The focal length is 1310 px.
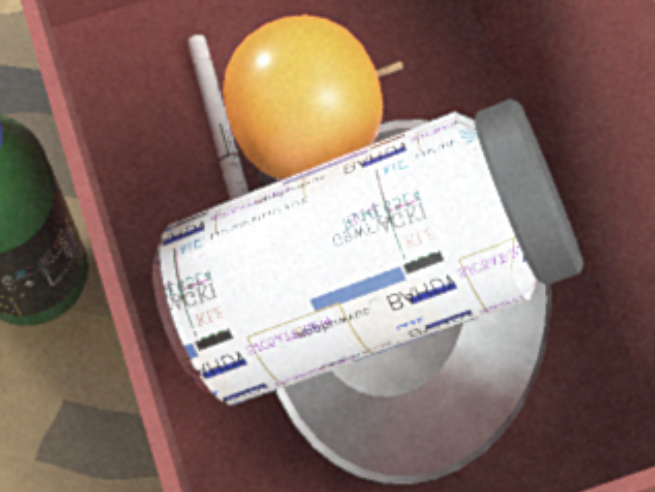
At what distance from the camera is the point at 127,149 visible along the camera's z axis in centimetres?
58.5

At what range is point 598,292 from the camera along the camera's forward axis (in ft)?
1.863

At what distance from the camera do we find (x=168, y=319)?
422 mm

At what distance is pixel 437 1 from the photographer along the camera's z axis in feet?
2.018

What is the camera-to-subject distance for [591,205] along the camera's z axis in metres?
0.546

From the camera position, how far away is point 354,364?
1.719 ft

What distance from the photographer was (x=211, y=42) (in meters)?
0.605

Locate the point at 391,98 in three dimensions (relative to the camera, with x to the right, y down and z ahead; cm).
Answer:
(2.9, -6.7, 59.7)

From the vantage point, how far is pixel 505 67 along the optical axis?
59.6cm

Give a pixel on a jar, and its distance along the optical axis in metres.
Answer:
(362, 255), 0.405 metres

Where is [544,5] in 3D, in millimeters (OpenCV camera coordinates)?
(86, -96, 523)
